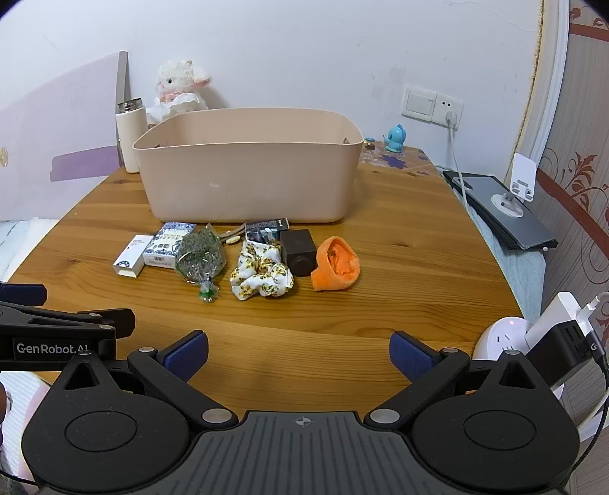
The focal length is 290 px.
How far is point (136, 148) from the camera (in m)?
0.302
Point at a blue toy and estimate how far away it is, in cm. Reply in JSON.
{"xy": [396, 138], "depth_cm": 62.8}
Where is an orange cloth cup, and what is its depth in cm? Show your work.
Position in the image: (337, 270)
Endpoints: (333, 236), (336, 289)
Apparent span = sqrt((336 - 333)^2 + (289 - 236)^2) = 53 px
True span ≈ 5.8 cm
Depth = focal length * true span / apparent span = 290 * 5.8 / 53 = 31.7 cm
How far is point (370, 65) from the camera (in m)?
0.576
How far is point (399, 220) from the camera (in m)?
0.412
